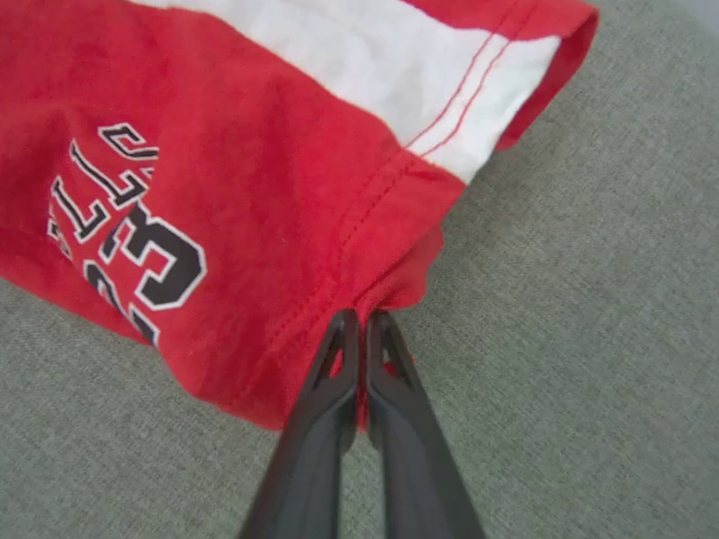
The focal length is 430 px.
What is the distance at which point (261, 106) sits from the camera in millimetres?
130

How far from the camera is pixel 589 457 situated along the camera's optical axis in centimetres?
15.1

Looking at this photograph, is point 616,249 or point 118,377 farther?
point 616,249

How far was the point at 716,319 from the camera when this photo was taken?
0.17 m

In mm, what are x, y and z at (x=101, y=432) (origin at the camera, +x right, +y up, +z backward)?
(-82, -52, -136)

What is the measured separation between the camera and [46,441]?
13.5cm

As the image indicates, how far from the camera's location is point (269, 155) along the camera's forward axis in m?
0.13

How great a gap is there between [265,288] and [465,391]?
0.08 meters

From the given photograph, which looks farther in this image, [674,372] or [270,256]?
[674,372]

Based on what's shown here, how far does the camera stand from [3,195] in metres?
0.13

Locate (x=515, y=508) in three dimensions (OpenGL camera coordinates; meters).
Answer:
(0.053, -0.081, -0.145)

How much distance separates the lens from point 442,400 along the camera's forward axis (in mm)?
146

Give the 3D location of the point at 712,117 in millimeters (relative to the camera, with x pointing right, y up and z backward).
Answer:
(155, 67, -184)

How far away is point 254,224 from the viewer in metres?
0.12

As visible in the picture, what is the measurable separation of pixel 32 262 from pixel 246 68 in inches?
3.67

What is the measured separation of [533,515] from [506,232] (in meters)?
0.10

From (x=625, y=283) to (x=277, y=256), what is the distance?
13.0 cm

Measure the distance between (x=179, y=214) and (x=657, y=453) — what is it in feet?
0.59

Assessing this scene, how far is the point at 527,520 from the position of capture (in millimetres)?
145

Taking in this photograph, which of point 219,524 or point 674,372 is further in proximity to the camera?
point 674,372

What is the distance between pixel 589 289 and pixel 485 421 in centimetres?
6.3
